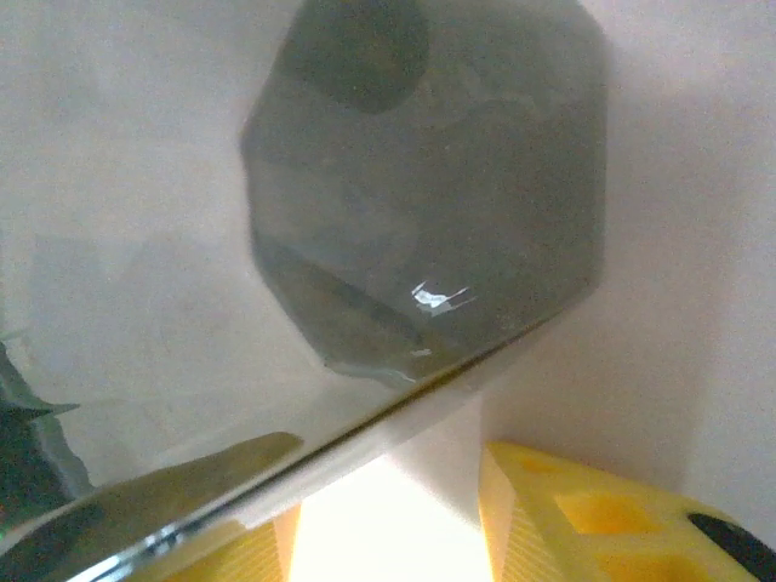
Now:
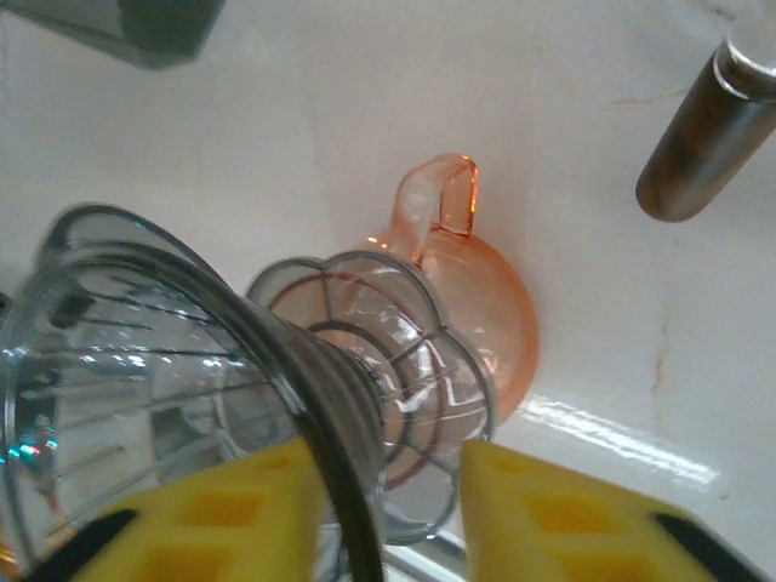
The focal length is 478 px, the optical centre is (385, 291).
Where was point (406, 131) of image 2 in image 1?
out of view
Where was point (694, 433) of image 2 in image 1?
out of view
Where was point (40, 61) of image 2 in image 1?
out of view
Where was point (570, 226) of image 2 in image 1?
out of view
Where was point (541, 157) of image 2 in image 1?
out of view
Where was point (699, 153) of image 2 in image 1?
out of view
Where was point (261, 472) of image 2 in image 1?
on the gripper
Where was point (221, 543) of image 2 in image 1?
on the gripper
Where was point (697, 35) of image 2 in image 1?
out of view
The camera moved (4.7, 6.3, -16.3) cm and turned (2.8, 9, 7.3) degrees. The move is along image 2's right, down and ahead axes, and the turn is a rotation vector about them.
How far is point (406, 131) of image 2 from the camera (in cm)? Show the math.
In image 1: out of view, so can't triangulate
Depth by eye ≈ 22.5 cm
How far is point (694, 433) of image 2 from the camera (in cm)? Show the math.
In image 1: out of view, so can't triangulate
Depth by eye ≈ 19.1 cm
